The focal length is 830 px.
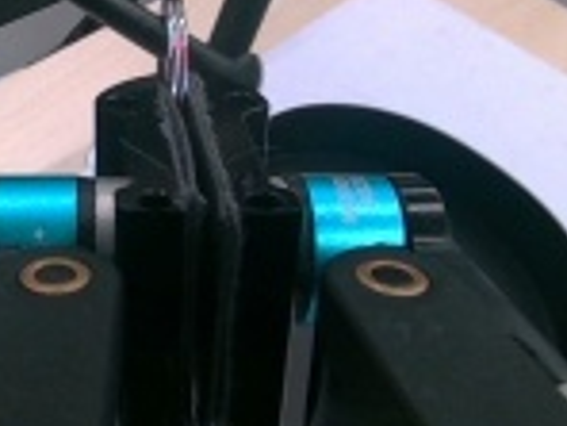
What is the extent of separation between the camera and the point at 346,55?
45.4cm

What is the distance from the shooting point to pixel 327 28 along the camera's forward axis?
0.466 m

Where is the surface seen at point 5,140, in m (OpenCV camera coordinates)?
(-0.124, -0.032, 0.357)

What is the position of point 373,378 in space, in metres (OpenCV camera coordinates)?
(0.006, 0.012, 0.068)

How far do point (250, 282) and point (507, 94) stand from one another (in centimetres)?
41.5

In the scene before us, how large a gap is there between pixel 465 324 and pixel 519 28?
1.692 ft

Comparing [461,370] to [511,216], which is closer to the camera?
[461,370]

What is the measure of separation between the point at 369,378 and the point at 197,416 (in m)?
0.029

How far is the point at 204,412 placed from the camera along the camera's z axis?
91mm

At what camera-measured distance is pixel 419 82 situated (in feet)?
1.504

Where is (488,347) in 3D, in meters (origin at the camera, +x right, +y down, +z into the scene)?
(0.015, 0.010, 0.070)

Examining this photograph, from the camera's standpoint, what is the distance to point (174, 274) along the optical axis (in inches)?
3.35

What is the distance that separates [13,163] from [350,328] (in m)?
0.305

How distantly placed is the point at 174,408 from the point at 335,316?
0.024m

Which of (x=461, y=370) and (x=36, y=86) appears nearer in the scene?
(x=461, y=370)

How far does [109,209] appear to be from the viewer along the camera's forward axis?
0.086m

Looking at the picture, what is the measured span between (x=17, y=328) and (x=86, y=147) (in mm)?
315

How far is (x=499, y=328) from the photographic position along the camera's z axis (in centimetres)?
7.3

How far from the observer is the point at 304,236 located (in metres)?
0.088

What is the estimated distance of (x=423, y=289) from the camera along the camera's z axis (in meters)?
0.077
